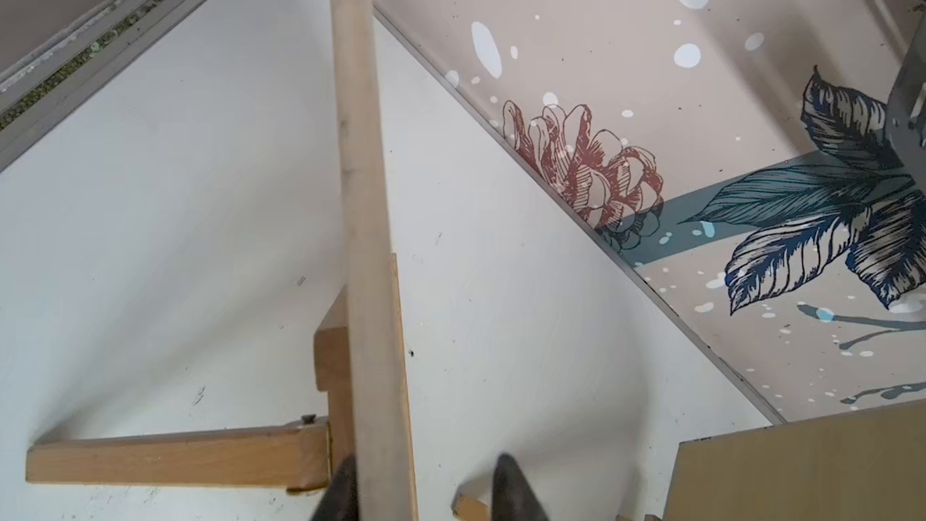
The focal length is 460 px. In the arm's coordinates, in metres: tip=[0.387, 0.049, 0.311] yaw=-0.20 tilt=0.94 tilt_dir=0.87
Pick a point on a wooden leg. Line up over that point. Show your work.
Wooden leg: pixel (259, 456)
Going straight down, the gripper lands at: (284, 434)
Offset right in the image ≈ -0.004 m
Offset up in the image ≈ -0.008 m
Image right, in the arm's axes = (cos(yaw), sin(yaw)) = (cos(-0.20), sin(-0.20)) = (0.980, -0.199)
Image up, in the arm's axes = (-sin(yaw), cos(yaw)) = (0.199, 0.980)
Move = offset right · image right + offset up · image up = -0.004 · (0.980, -0.199) + (-0.008) · (0.199, 0.980) = (-0.006, -0.007) m
Goal = tip + move = (0.387, 0.049) + (-0.006, -0.007) = (0.381, 0.042) m
Distance to move = √((-0.006)² + (-0.007)²) = 0.009 m
Lined up already (within 0.02 m)? 0.009 < 0.02, so yes
